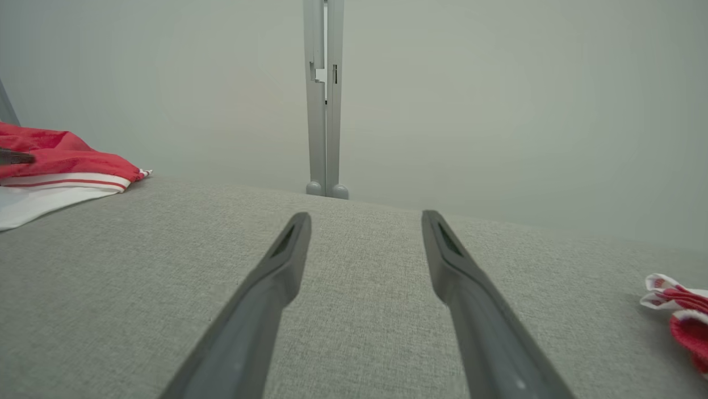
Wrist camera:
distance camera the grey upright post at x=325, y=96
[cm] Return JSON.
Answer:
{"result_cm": 58.4}
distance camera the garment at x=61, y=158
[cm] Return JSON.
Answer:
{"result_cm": 32.4}
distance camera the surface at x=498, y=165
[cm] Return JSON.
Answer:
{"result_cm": 56.6}
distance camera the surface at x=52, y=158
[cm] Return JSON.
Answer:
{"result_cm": 32.3}
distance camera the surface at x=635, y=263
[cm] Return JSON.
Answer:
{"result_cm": 26.5}
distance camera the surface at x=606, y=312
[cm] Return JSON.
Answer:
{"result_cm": 20.5}
